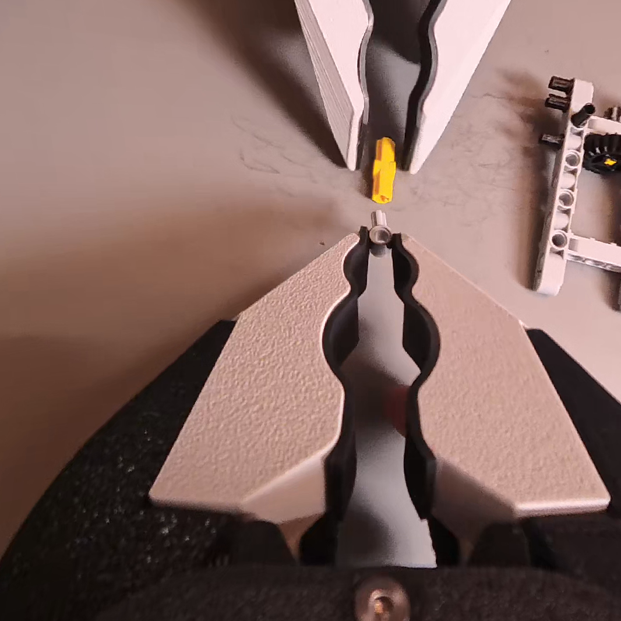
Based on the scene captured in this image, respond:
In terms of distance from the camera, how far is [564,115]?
6.50 inches

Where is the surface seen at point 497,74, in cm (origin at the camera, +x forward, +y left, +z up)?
(18.3, -8.1, 10.2)

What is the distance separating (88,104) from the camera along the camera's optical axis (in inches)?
7.42

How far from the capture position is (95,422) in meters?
0.160

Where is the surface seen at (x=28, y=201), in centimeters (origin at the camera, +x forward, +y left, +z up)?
(17.9, 9.5, 3.9)

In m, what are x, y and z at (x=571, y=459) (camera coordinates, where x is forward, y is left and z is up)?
(0.065, -0.039, -0.022)

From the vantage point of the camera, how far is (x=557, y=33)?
0.187 metres

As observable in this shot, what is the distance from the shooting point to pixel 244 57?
0.626ft

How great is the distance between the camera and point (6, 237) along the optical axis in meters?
0.176

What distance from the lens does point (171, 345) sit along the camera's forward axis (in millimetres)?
164

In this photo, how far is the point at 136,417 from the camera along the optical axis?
0.269 ft

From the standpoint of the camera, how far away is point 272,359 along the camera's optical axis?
0.090m
